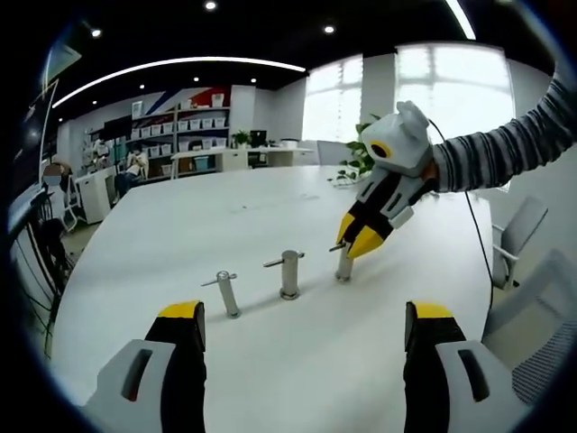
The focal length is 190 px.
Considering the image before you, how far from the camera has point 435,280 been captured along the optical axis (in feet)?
0.87

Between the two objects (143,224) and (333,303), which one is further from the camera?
(143,224)

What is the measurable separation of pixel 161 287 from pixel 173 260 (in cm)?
7.1

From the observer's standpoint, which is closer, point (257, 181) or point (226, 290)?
point (226, 290)

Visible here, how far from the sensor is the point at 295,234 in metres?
0.40

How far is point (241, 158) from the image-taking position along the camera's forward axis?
272.2 centimetres

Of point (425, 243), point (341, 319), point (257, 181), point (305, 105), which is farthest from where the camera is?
point (305, 105)

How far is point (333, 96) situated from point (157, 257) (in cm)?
404.1

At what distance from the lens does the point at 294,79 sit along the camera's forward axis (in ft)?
13.52

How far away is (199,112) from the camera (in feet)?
12.99

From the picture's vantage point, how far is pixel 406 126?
160mm

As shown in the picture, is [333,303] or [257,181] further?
[257,181]

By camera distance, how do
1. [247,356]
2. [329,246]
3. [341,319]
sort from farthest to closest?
[329,246] > [341,319] > [247,356]

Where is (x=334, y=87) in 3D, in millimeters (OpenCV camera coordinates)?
(692, -2686, 3143)

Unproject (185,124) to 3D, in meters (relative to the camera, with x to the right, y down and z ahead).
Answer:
(-2.962, -2.494, 3.800)

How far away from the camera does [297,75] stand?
3.93m

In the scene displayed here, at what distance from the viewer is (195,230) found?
38.2cm

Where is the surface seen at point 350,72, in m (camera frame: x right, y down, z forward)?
(0.937, -2.805, 2.727)

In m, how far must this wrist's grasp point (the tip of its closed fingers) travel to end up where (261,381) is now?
0.10

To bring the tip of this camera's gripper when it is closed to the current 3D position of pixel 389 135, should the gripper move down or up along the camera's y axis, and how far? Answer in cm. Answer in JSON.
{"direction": "up", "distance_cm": 14.7}

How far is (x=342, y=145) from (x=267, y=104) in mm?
4694

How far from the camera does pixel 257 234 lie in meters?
0.39

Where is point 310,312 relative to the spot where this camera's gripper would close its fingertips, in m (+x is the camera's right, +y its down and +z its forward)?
(0.009, 0.054, 0.102)

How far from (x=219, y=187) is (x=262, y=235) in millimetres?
438

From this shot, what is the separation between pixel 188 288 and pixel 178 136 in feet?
17.20

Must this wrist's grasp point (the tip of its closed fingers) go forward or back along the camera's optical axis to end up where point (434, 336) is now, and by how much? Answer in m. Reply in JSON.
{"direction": "back", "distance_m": 0.056}

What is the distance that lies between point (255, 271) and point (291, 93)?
538.2 centimetres
